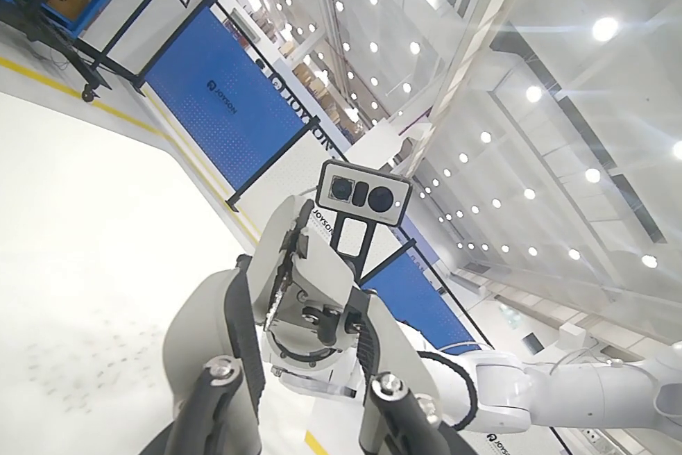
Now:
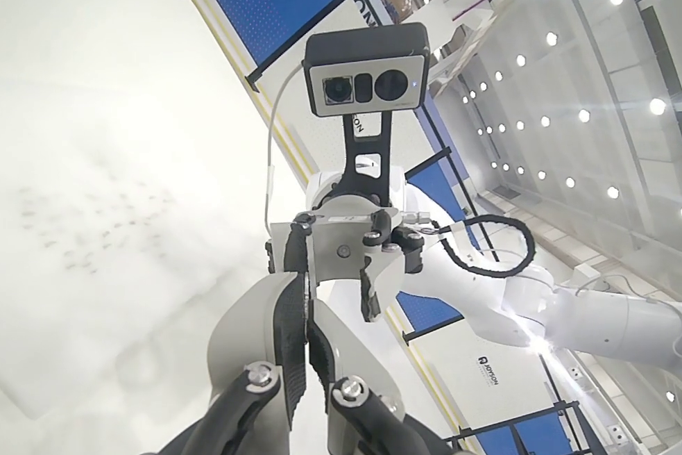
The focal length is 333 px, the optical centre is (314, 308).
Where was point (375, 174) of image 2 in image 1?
moved
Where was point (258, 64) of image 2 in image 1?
[236, 189]
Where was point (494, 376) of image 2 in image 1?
[507, 453]
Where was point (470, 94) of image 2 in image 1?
[425, 190]
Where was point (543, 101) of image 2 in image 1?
[491, 187]
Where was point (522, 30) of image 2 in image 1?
[459, 134]
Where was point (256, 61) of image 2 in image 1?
[234, 187]
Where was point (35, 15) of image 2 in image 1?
[41, 195]
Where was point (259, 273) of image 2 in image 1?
hidden
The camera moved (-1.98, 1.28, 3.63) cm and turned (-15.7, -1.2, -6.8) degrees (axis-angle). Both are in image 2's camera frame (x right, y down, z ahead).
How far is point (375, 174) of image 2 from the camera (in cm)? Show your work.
In image 1: it moved, so can't triangulate
Depth by eye ~ 24.3 cm
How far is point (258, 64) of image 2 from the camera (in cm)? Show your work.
In image 1: (236, 189)
Lens distortion: too large to triangulate
Depth by eye ~ 299.4 cm
